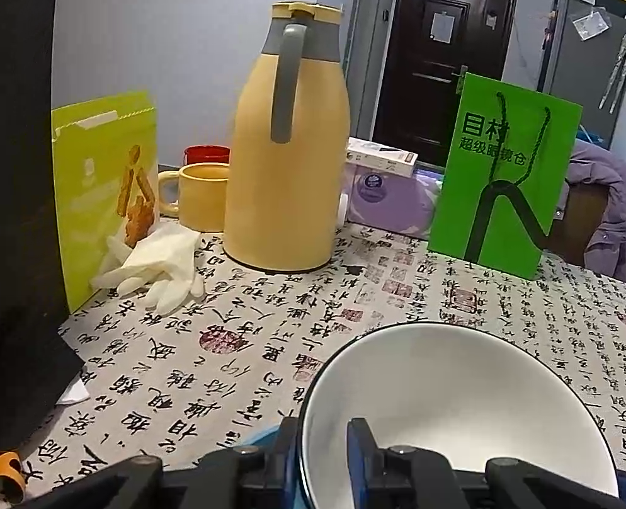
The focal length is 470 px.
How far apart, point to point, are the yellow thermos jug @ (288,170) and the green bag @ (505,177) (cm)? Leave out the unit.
32.2
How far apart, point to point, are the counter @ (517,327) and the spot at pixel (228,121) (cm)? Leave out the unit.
280.4
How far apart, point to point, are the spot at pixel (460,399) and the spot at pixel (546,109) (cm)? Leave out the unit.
54.9
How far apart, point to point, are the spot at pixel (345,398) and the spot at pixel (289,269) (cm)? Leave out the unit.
41.6
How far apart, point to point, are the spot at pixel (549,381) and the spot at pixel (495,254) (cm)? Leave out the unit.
54.2
